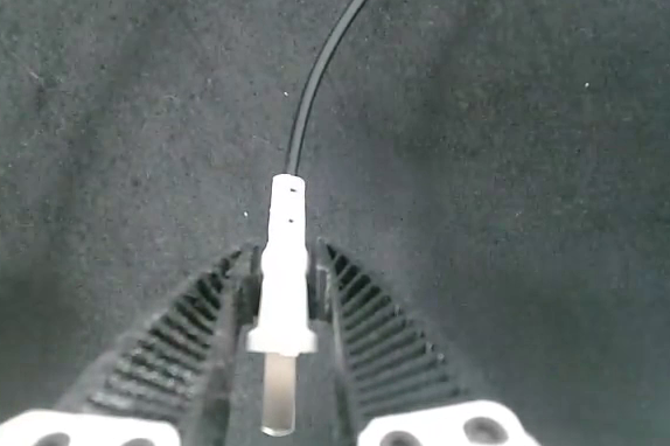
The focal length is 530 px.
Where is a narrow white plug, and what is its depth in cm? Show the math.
Position in the image: (280, 335)
Opposite edges: (281, 174), (281, 434)
Apparent span = 434 - 174 = 260 px
Physical span ≈ 6.0 cm
Depth = focal length * physical span / apparent span = 530 * 6.0 / 260 = 12.2 cm
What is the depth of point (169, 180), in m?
0.18
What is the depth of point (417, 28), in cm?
17.2
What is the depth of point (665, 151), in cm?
17.1
